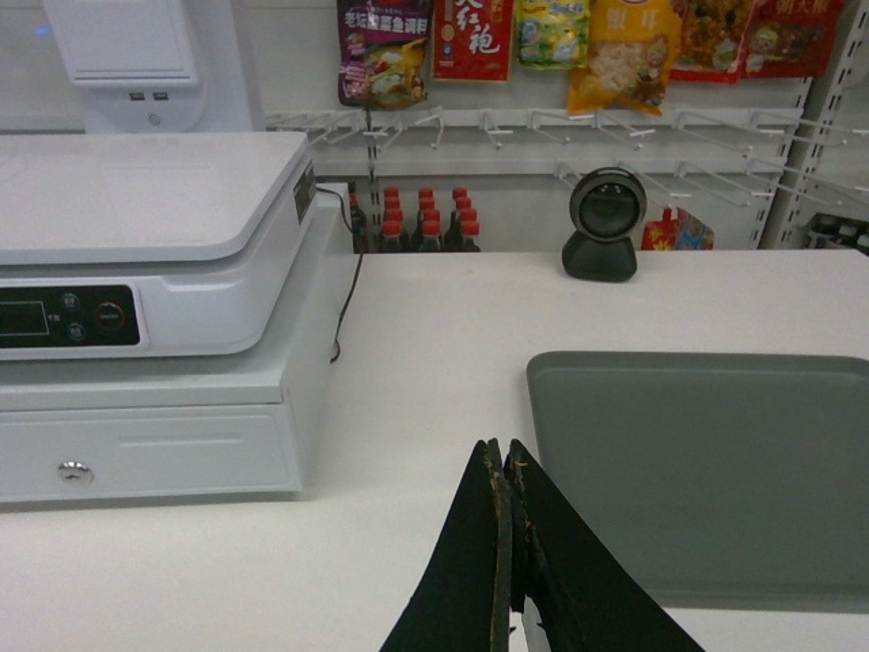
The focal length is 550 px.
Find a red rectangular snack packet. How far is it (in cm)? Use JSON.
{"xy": [473, 38], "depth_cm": 97.1}
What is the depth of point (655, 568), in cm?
34.6
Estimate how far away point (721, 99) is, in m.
1.077
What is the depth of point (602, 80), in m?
1.012
